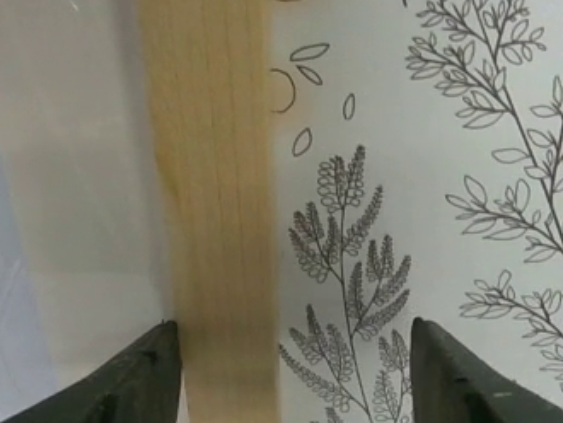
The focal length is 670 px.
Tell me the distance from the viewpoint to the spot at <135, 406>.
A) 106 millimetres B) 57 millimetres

A

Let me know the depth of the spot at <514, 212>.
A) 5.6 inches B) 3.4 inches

A

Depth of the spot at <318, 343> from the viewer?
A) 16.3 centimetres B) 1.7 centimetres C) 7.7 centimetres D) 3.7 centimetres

A

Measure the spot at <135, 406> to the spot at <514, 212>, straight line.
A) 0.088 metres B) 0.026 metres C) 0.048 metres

A

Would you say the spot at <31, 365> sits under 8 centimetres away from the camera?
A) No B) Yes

A

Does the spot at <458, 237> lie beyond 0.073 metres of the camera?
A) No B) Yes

B

